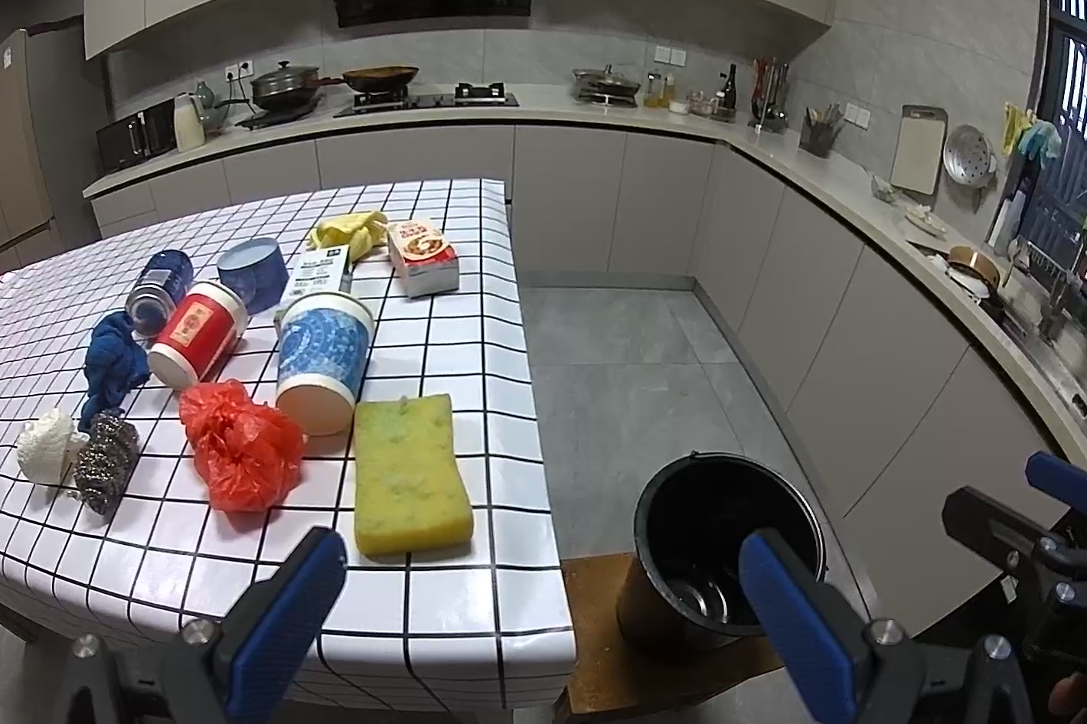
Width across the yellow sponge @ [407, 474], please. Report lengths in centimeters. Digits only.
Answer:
5.7
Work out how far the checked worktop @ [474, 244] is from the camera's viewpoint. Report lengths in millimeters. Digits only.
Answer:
497
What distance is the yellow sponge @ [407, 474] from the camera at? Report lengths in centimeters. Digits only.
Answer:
24.2
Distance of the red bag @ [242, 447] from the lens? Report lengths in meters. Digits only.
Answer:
0.219
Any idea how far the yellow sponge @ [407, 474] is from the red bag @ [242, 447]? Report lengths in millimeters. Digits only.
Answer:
96
